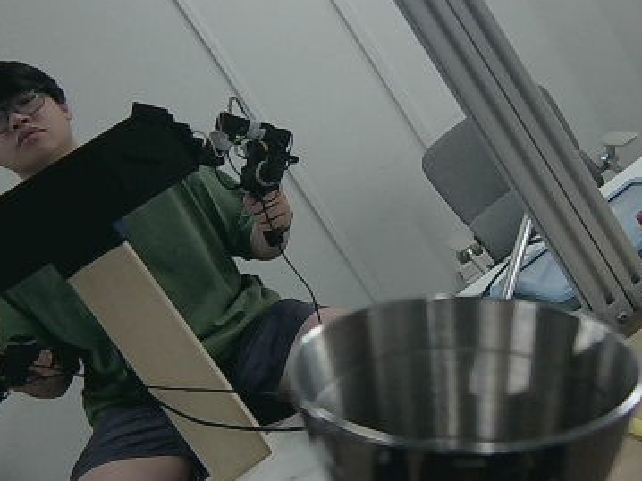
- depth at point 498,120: 0.69 metres
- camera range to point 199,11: 2.55 metres
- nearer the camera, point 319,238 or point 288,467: point 288,467
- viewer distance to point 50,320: 1.70 metres
